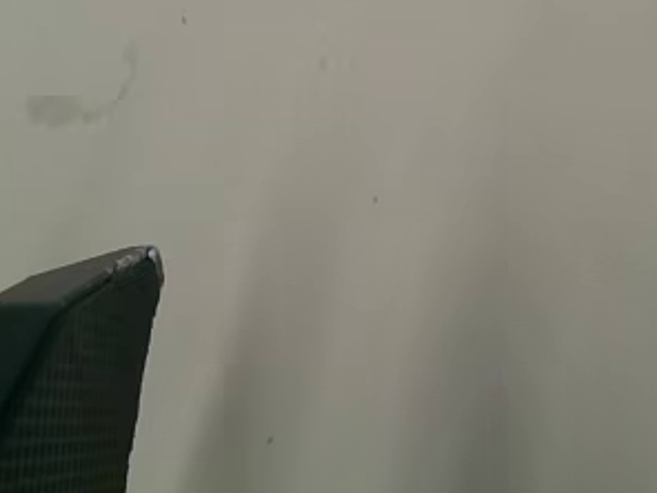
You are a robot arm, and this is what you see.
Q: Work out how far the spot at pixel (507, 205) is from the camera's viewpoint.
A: Looks like 150 mm.
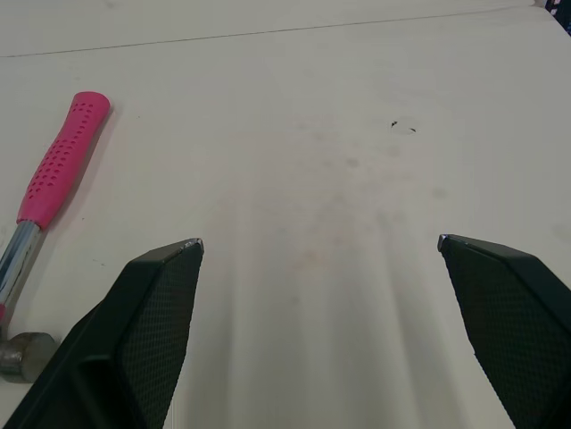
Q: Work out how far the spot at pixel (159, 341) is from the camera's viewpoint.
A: Looks like 69 mm.
